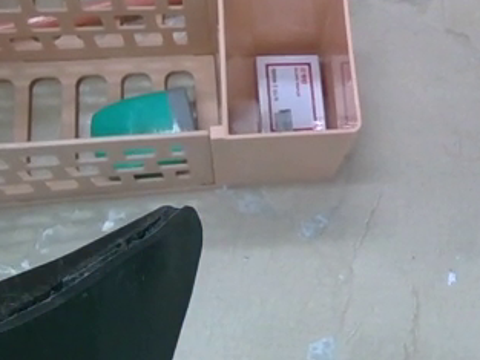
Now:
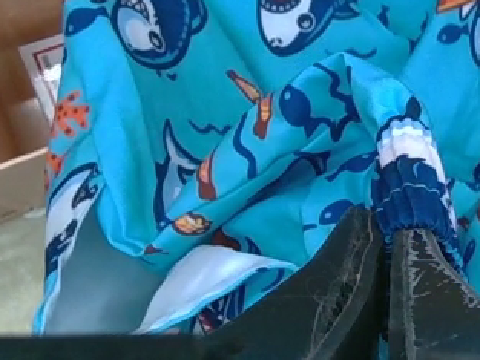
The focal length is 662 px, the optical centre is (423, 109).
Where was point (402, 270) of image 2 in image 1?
on the gripper
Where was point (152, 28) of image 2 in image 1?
moved
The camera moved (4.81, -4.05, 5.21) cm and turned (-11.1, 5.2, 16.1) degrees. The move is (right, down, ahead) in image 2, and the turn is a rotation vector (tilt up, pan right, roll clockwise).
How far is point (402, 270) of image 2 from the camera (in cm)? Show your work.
Same point in image 1: it moves with the camera, so can't triangulate
Estimated depth: about 10.2 cm
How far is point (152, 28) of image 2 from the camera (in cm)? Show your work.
Same point in image 1: it moved, so can't triangulate
Estimated depth: about 27.3 cm
